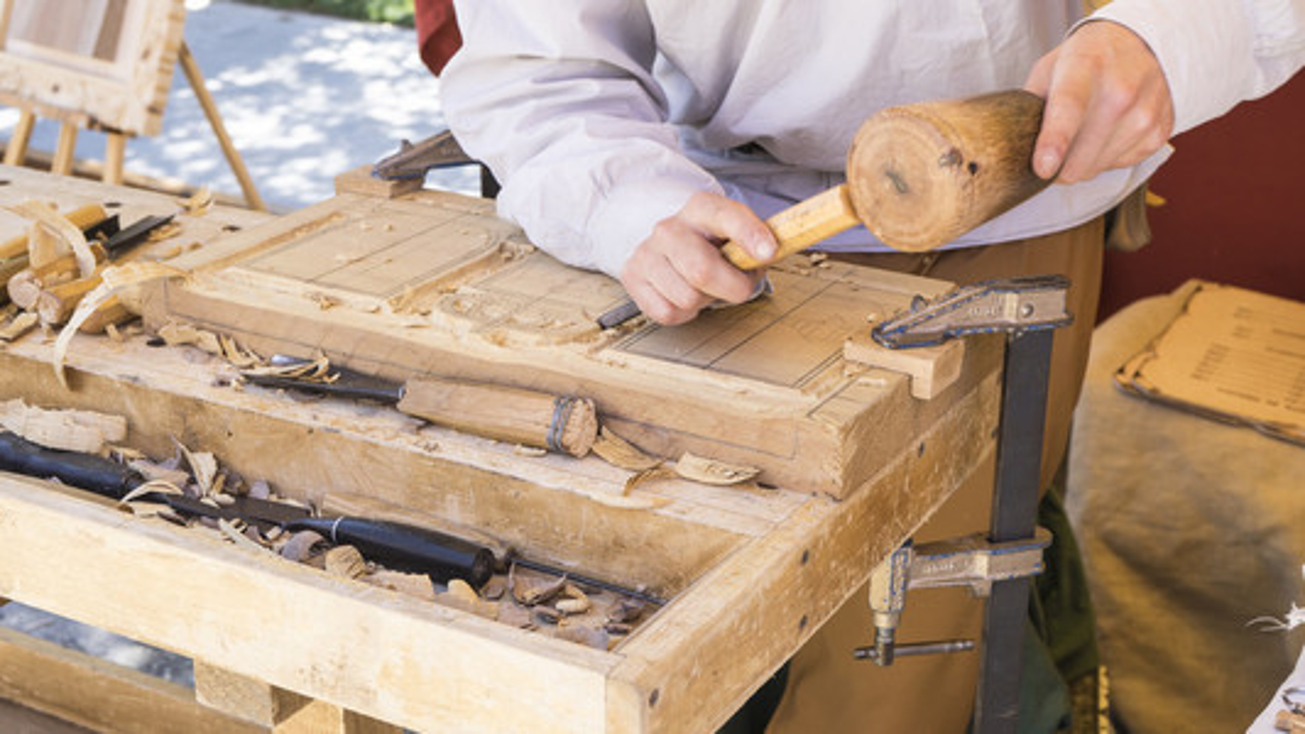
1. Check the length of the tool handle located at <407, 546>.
Estimated 0.13 meters.
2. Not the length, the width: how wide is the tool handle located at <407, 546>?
I'd estimate 0.03 meters.
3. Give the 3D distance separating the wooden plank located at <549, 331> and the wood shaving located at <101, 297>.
My estimate is 0.32 meters.
